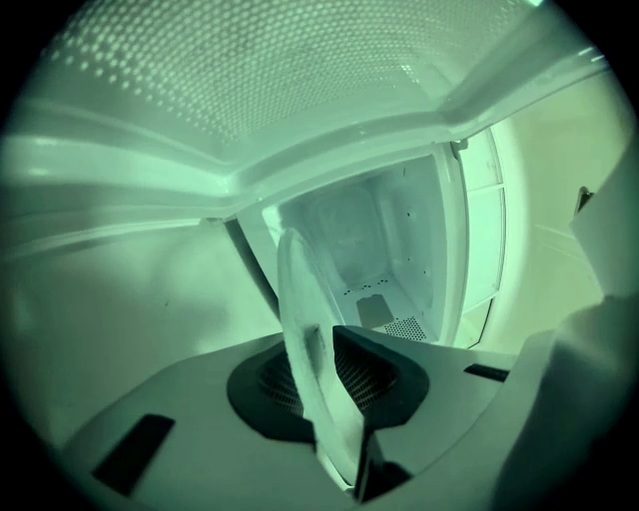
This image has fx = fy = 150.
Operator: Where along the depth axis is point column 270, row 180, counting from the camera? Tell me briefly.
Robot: Looks like 4.1 inches.
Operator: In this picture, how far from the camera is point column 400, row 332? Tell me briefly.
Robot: Looks like 9.7 inches.
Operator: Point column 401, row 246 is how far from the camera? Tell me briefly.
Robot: Somewhere near 12.9 inches.
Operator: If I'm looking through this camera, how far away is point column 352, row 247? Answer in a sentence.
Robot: It's roughly 15.8 inches from the lens.
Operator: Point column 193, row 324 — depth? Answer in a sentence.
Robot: It's roughly 3.5 inches from the lens.
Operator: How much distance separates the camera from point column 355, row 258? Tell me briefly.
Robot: Roughly 16.2 inches.
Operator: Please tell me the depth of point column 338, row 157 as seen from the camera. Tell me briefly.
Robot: Roughly 3.9 inches from the viewpoint.
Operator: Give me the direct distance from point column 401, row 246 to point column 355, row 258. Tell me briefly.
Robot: Approximately 5.0 inches.
